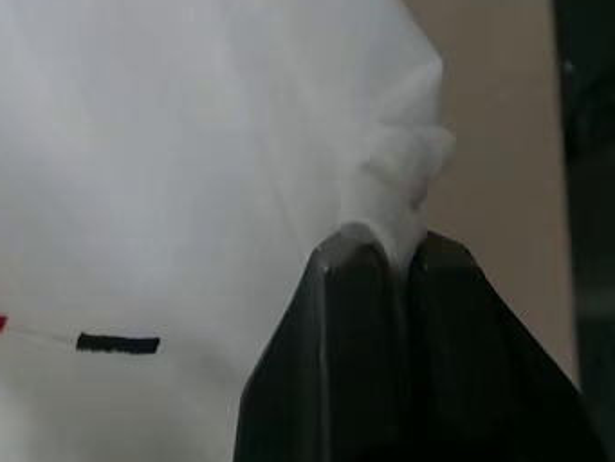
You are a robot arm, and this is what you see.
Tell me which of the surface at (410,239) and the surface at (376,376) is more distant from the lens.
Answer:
The surface at (410,239).
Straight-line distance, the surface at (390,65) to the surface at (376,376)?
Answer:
5.4cm.
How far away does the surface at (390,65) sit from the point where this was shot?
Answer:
10.3cm.
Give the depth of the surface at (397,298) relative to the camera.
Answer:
7.6cm.
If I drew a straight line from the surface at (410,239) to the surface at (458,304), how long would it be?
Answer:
1.5cm.
